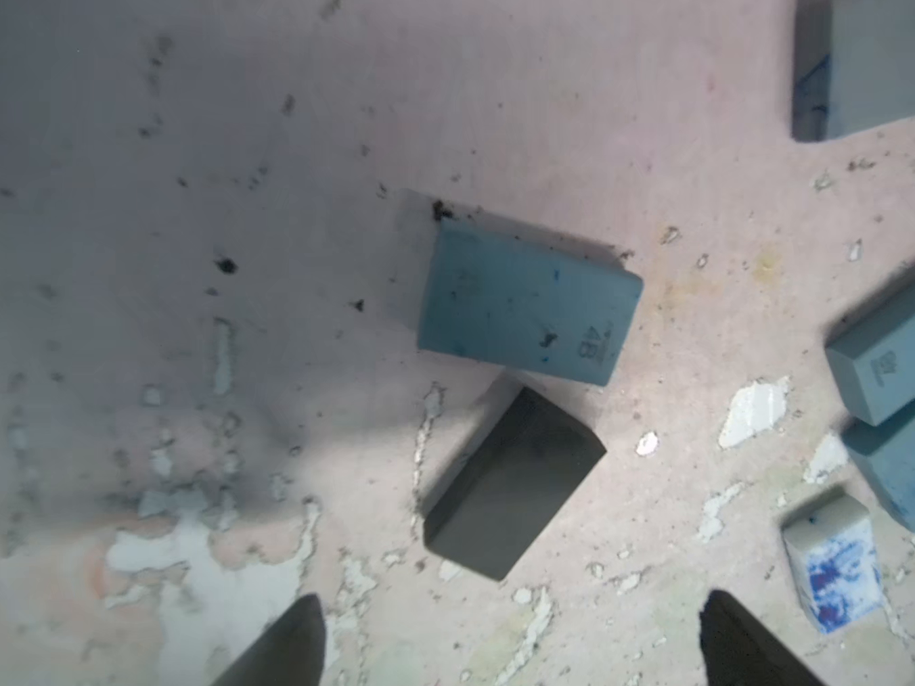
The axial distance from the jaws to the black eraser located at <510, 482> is 0.7 in.
